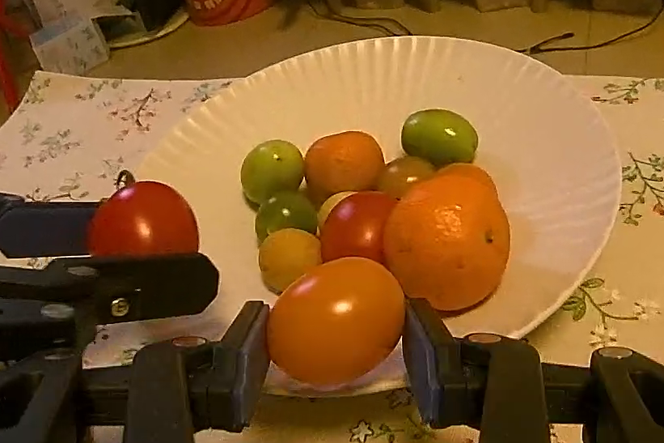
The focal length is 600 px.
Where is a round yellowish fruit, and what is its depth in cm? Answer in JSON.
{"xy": [288, 251], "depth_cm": 21.9}
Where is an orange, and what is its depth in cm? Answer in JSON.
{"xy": [450, 229], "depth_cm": 17.8}
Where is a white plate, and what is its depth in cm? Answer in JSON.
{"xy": [548, 152], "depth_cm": 23.7}
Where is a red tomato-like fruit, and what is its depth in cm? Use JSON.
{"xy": [144, 218], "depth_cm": 17.2}
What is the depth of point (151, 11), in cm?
140.4
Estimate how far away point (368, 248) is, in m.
0.206
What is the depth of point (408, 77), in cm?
29.9
